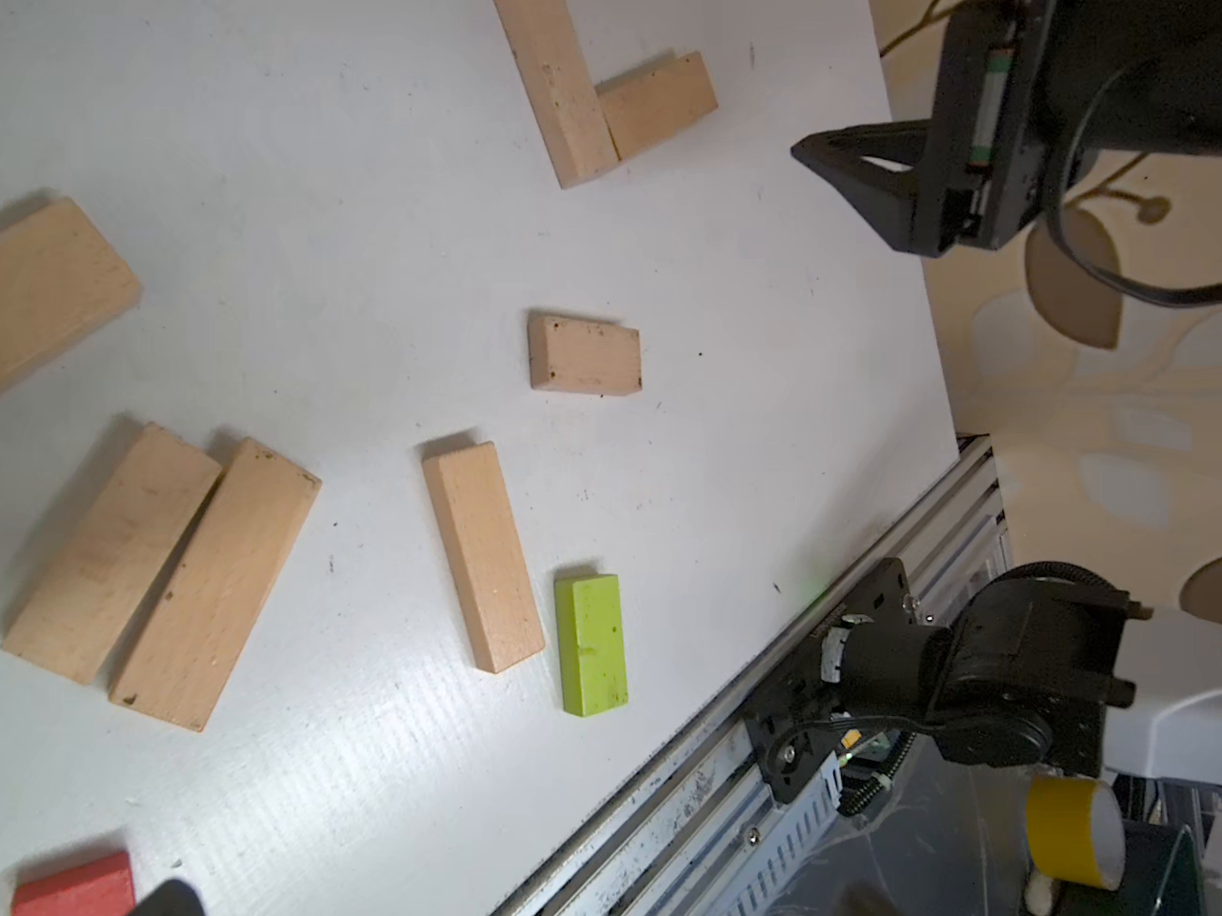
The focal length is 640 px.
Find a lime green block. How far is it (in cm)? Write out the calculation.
Position in the image: (593, 668)
Edges: (586, 578), (597, 713)
Span in pixels = sqrt((597 - 586)**2 + (713 - 578)**2) = 135 px
Real span ~ 5.9 cm
Depth = focal length * real span / span in pixels = 640 * 5.9 / 135 = 28.0 cm
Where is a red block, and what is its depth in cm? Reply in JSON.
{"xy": [67, 906], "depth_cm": 18.3}
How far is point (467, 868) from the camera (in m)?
0.272
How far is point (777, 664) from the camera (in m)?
0.395
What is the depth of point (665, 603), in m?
0.341
